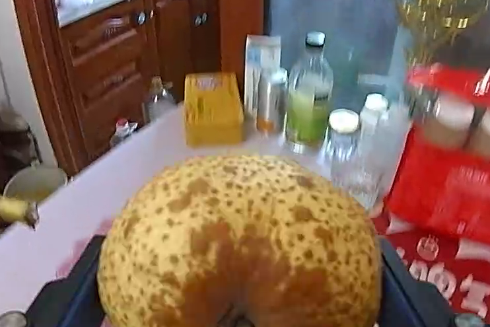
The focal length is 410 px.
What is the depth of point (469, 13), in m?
0.54
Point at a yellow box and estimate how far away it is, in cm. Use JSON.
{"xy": [213, 118], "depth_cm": 69.3}
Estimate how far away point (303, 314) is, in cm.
7.5
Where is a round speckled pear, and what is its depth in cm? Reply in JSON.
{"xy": [239, 271], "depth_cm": 7.5}
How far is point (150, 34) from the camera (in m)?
1.71
